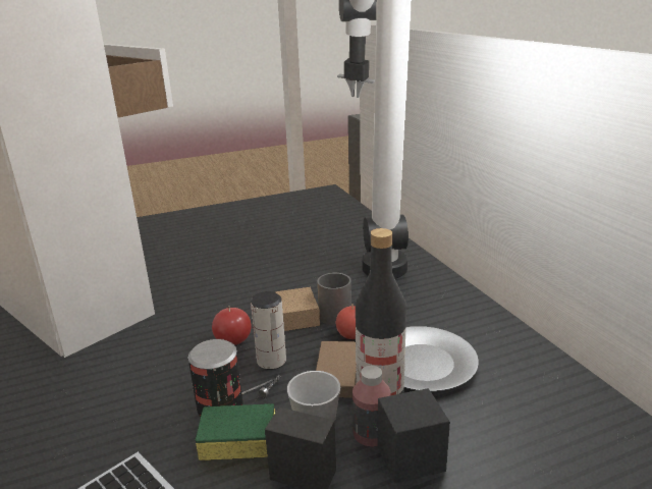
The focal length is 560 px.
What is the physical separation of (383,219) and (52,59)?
0.699 metres

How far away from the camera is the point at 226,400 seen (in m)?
0.864

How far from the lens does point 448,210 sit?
1461 mm

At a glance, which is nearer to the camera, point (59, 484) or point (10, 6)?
point (59, 484)

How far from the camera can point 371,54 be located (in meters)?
1.695

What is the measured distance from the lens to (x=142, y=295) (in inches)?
44.95

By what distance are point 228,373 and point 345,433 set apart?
0.654ft

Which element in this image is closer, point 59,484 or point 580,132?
point 59,484

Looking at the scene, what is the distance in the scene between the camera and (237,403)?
88.5cm

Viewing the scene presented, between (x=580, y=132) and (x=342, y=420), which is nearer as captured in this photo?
(x=342, y=420)

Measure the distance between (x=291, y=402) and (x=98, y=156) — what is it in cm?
55.6

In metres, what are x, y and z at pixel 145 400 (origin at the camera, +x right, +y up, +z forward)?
(-0.300, -0.260, 0.930)

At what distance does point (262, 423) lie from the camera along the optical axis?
0.818 meters

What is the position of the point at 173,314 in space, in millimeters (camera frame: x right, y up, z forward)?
(-319, -146, 1175)

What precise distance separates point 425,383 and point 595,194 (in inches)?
18.04

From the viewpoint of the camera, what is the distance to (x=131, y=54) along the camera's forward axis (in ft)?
3.694

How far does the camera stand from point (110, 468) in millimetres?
801
